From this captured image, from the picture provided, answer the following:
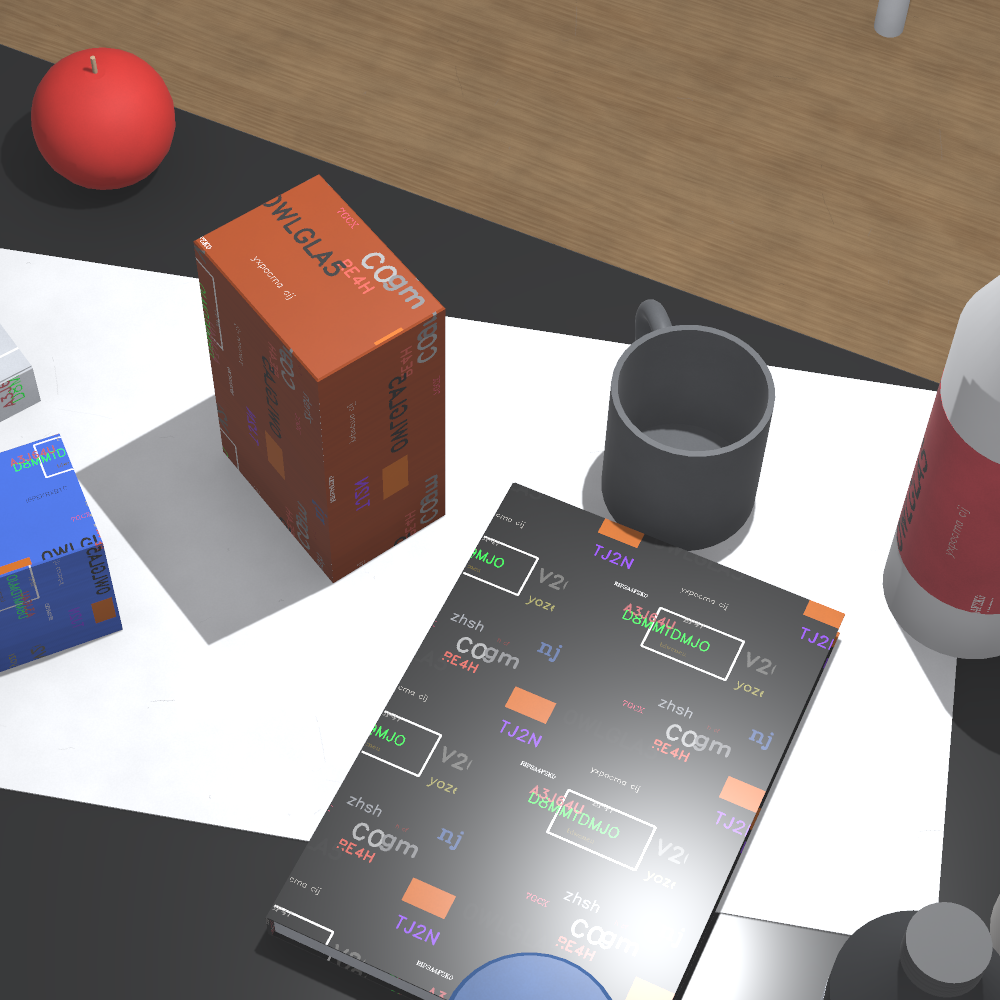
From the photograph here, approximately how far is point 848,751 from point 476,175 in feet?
3.621

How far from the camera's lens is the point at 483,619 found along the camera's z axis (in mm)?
1027

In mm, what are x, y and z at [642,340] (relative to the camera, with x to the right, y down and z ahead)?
(66, -73, 1042)

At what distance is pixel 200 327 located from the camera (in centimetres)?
114.0

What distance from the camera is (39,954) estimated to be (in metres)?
0.953

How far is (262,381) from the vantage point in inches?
38.89

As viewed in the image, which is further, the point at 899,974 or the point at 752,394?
the point at 752,394

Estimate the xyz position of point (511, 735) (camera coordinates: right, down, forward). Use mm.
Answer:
(5, 103, 994)

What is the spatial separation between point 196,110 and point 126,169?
0.930 metres

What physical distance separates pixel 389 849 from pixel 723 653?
177 millimetres

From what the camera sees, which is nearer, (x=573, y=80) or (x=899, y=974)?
(x=899, y=974)

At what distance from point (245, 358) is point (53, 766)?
19.9 cm

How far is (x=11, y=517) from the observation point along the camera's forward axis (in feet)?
3.231

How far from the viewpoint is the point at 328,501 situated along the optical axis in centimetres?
100.0

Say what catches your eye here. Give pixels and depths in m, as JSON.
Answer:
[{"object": "box", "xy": [326, 374], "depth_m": 0.928}, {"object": "mug", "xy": [688, 412], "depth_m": 1.099}]

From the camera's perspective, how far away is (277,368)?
0.961 m

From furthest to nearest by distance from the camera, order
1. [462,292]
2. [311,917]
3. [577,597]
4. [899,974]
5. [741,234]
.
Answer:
[741,234]
[462,292]
[577,597]
[311,917]
[899,974]

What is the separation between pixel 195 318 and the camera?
114.3cm
